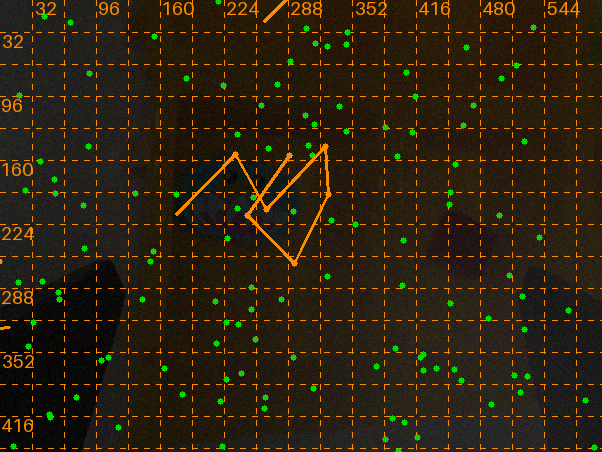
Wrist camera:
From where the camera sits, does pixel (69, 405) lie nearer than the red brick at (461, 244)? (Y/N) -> Y
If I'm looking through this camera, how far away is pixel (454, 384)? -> 0.406 m
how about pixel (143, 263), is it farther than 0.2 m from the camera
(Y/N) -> Y
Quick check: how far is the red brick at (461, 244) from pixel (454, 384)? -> 0.082 m
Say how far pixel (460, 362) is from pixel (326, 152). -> 0.164 m
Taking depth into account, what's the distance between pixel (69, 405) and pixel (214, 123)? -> 0.263 m
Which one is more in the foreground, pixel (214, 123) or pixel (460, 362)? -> Pixel (214, 123)
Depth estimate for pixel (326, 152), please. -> 0.394 m
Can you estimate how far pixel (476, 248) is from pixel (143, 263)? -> 0.212 m
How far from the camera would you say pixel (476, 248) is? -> 0.428 m
